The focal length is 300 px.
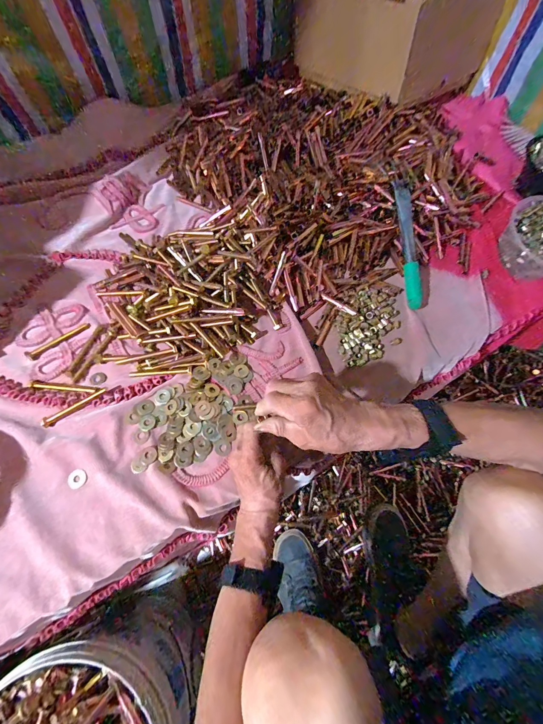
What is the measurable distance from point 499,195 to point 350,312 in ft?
1.66

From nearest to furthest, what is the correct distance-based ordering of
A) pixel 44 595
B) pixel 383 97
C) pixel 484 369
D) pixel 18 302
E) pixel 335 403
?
pixel 335 403, pixel 44 595, pixel 18 302, pixel 383 97, pixel 484 369

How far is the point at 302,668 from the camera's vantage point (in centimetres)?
24.3

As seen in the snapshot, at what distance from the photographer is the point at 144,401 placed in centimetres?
48.9

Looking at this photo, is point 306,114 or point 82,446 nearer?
point 82,446

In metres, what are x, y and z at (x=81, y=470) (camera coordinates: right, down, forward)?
(-0.279, 0.159, 0.443)

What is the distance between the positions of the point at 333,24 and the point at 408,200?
58.4cm

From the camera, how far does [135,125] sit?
2.604ft

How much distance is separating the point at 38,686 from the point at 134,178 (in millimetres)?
911

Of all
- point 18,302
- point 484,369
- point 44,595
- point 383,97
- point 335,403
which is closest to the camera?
point 335,403

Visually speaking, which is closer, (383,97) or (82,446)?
(82,446)

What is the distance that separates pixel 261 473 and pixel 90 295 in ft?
1.52

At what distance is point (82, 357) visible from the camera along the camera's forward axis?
1.708 ft

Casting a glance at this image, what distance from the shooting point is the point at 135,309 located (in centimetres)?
53.9

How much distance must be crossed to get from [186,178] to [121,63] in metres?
0.38

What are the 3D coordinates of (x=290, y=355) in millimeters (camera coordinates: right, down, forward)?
(35, -12, 542)

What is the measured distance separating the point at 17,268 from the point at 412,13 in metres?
0.94

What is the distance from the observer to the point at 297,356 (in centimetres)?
53.6

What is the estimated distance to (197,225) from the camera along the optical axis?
0.65m

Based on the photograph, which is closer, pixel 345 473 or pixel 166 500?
pixel 166 500

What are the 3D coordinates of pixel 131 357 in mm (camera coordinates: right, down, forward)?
(-241, -8, 522)

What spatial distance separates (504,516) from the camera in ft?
1.08

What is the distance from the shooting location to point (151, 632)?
1.840 ft
